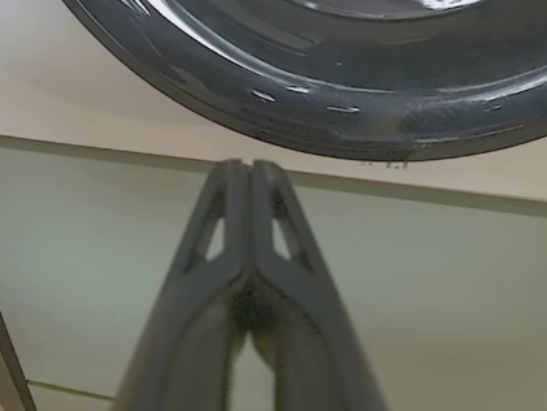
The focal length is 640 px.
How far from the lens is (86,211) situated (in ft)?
2.009

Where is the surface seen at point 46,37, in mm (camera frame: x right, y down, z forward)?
(-176, -128, 478)

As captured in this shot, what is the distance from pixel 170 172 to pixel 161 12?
0.588ft

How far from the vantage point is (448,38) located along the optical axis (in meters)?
0.410

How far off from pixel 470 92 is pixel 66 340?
0.562 m

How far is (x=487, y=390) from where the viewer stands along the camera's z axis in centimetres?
68.2

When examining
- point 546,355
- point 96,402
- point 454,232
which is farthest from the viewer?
point 96,402

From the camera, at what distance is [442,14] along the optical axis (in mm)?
408

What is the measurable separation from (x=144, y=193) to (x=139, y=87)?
11.6cm

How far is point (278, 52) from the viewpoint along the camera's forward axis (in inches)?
16.66

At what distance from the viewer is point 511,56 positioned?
0.404 meters

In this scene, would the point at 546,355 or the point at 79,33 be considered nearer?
the point at 79,33

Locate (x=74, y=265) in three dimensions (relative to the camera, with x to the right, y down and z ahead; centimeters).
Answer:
(-20.4, 6.1, 67.5)

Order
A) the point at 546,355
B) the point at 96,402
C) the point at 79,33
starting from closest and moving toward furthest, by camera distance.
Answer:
the point at 79,33 → the point at 546,355 → the point at 96,402

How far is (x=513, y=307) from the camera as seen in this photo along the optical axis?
0.596 metres

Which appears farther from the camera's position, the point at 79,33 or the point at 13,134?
the point at 13,134

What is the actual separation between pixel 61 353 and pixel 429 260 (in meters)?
0.465

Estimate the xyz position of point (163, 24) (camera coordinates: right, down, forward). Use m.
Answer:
(-0.073, -0.119, 0.411)

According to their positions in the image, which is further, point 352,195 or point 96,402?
point 96,402

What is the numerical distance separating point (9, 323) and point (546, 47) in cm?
65.8

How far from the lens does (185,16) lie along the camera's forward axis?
415 millimetres

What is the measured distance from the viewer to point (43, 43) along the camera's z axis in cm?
48.4

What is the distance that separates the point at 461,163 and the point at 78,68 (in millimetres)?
305
